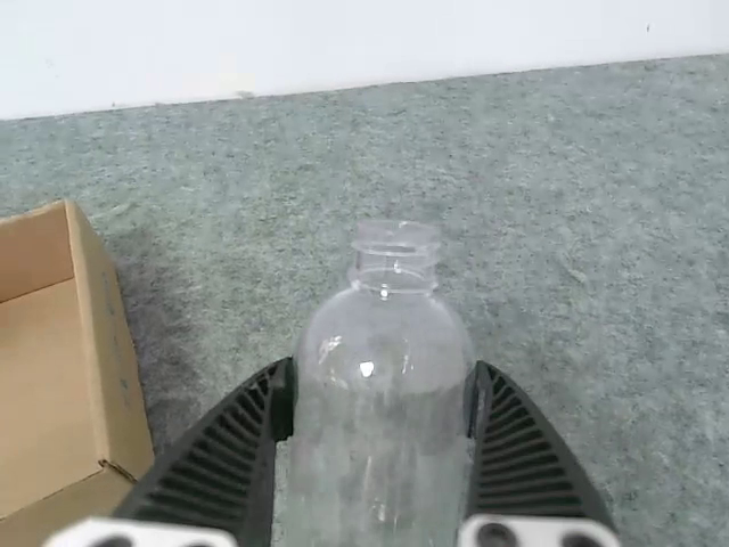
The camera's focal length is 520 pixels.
less depth (the spot at (305, 73) vs the spot at (609, 277)): the spot at (609, 277)
the spot at (305, 73) → the spot at (257, 354) length: 0.217 m
the spot at (34, 471) depth: 0.221 m
